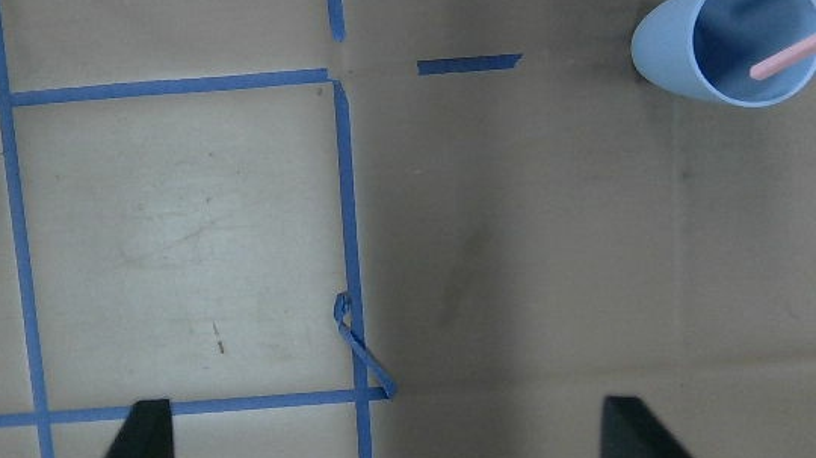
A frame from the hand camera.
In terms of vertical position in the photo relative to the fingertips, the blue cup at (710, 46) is further up.
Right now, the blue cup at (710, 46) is 427 mm from the gripper tips.
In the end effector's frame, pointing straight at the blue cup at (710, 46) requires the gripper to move up.
